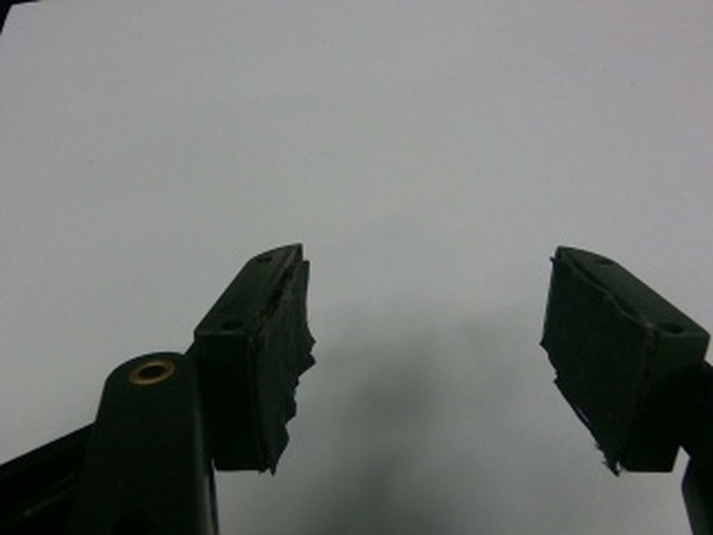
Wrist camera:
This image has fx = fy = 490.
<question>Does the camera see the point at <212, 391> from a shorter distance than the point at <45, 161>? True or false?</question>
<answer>True.</answer>
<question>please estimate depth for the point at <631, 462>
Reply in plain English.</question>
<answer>It's roughly 7.6 cm from the lens.</answer>
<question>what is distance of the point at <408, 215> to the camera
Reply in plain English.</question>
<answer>19.2 cm from the camera.</answer>
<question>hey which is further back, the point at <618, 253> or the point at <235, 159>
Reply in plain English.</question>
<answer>The point at <235, 159>.</answer>
